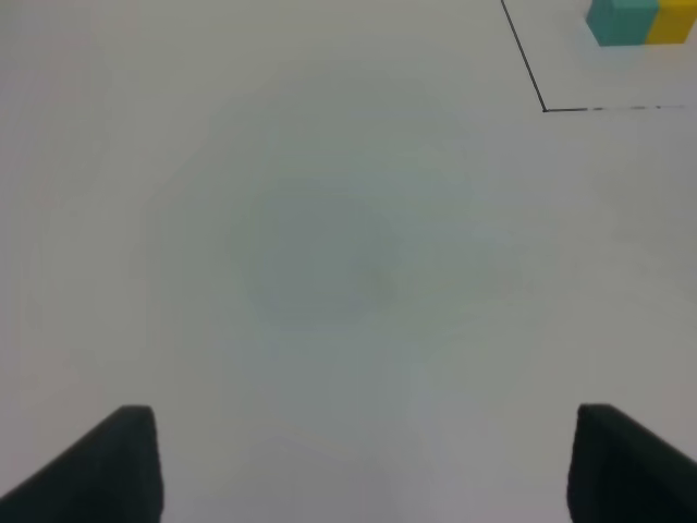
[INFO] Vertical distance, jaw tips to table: 228 mm
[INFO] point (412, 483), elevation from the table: 0 mm
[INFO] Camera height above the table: 346 mm
